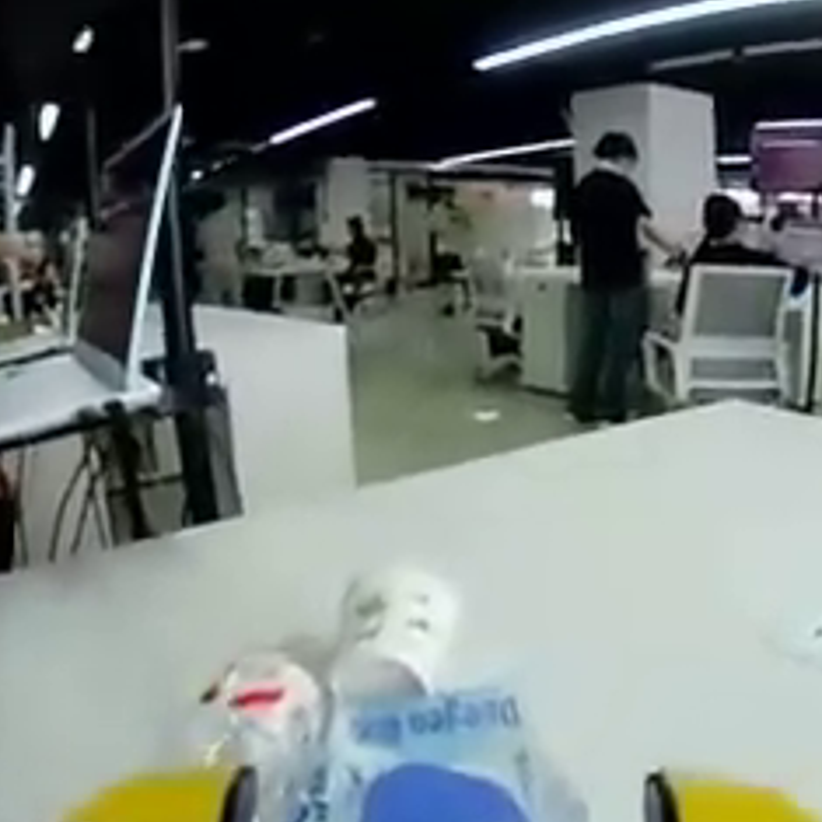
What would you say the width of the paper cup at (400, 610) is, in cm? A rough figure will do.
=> 6 cm
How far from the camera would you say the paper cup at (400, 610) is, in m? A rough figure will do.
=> 0.41 m
